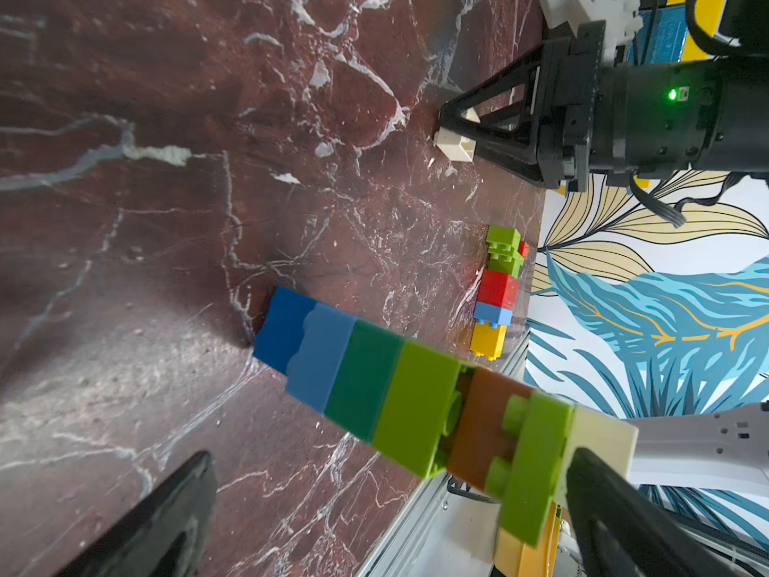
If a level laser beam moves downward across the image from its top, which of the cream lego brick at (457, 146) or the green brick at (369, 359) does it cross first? The cream lego brick
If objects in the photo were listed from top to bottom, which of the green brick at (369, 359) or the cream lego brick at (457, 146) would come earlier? The cream lego brick
